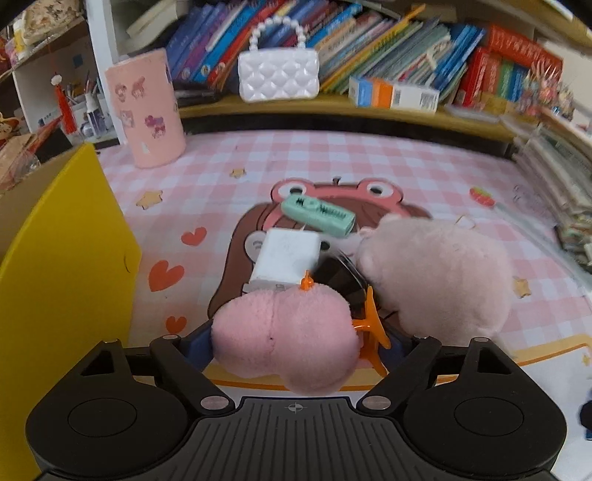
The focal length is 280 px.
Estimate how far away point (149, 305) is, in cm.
19.6
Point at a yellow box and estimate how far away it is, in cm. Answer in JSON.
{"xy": [70, 254], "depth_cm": 11.9}
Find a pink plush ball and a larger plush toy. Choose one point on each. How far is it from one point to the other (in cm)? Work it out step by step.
Pink plush ball: at (315, 353), depth ≈ 10.7 cm
Larger plush toy: at (444, 276), depth ≈ 13.3 cm
Difference across the image ≈ 7.7 cm
Depth difference = 13.3 - 10.7 = 2.6 cm
Total distance = √(difference across the image² + depth difference²) = √(7.7² + 2.6²) = 8.1 cm
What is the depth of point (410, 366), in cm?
7.6
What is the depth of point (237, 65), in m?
0.380
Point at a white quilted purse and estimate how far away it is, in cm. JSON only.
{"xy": [270, 74], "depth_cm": 35.4}
